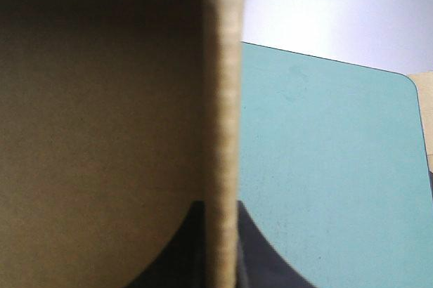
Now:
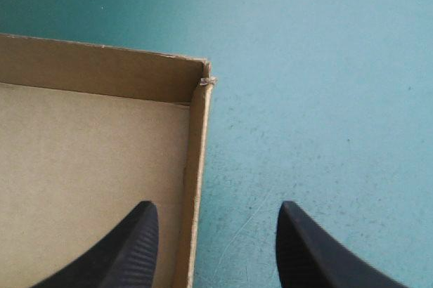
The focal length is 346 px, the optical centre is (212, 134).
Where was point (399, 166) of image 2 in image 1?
[244, 152]
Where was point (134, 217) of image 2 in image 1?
on the gripper
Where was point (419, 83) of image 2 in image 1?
[250, 105]
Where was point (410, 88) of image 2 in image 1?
[244, 108]
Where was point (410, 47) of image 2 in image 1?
[242, 86]
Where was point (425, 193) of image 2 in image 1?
[263, 166]
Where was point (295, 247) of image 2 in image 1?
on the gripper
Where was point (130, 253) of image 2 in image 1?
on the gripper
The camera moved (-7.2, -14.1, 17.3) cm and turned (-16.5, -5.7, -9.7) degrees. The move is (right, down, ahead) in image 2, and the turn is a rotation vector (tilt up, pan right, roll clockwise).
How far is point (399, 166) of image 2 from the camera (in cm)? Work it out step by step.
In image 1: (244, 152)
Lens distortion: small
Corrected for the turn = (244, 152) rotated by (16.5, 5.7, 9.7) degrees = (286, 59)
Disparity in x = 286 - 399 = -113 px
Pixels from centre = 286 - 212 = 74 px
Depth = (focal length · move right - pixels from centre · move ahead) / disparity = (346 · (-7.2) - 74 · 17.3) / (-113) = (-2491.2 - 1280.2) / (-113) = -3771.4 / (-113) = 33.4 cm
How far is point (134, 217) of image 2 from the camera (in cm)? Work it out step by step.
In image 1: it moves with the camera, so can't triangulate
Estimated depth ≈ 10.5 cm
